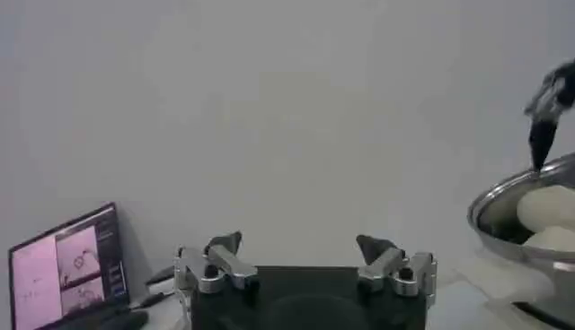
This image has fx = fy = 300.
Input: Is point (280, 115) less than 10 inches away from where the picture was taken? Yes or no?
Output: No.
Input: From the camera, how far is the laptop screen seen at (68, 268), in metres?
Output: 0.771 metres.
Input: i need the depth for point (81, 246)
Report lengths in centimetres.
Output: 77.3 centimetres.
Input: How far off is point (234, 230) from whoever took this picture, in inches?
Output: 28.3 inches.
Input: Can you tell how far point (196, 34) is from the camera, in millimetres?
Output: 696 millimetres.
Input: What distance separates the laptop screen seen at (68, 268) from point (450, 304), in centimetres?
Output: 90.5 centimetres.
